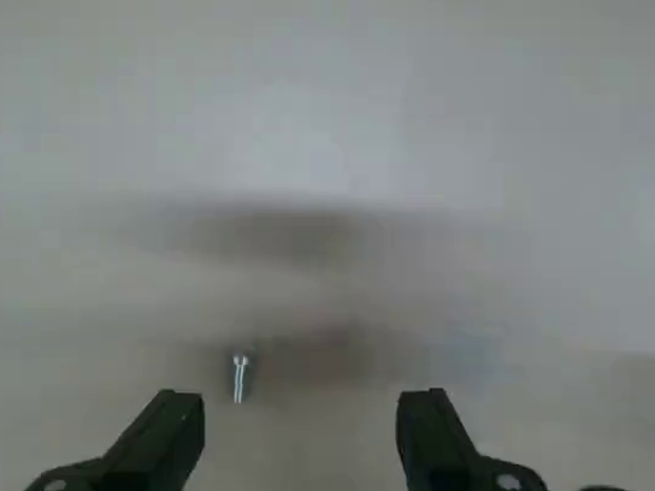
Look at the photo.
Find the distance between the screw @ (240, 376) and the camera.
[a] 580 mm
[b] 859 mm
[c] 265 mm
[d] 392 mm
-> c
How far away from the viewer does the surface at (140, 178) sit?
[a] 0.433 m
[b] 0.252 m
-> b
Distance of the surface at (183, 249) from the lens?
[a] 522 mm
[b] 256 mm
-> b
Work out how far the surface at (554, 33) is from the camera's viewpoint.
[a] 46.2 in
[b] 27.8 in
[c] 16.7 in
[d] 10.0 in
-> d
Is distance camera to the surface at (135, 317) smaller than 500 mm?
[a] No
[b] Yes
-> b
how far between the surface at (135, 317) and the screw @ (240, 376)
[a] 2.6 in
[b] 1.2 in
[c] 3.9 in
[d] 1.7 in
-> a
